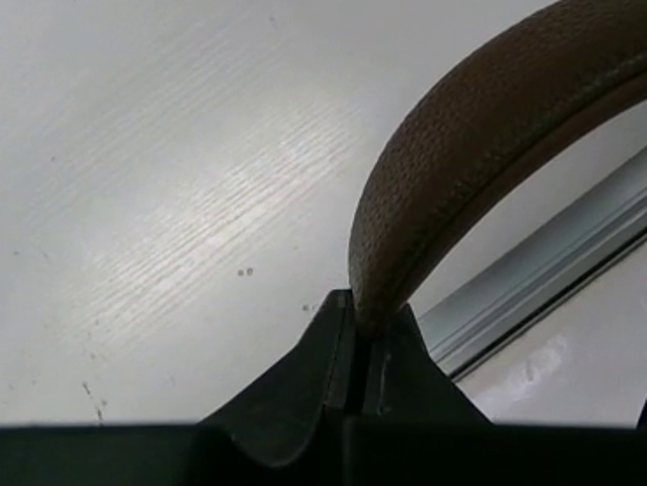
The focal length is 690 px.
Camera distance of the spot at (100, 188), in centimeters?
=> About 41 cm
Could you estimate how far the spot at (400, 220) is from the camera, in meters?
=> About 0.11 m
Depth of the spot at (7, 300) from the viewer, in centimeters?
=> About 42 cm
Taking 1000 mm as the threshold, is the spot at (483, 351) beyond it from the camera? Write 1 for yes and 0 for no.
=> 0
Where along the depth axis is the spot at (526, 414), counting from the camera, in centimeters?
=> About 40 cm
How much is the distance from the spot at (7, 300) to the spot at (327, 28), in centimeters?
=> About 24 cm
